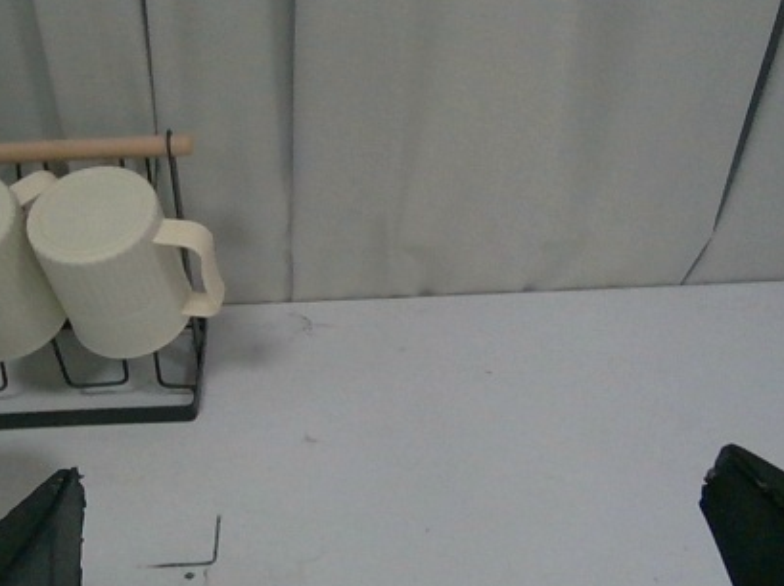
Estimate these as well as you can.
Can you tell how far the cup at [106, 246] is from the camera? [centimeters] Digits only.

41.7

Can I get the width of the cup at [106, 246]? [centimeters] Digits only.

8.8

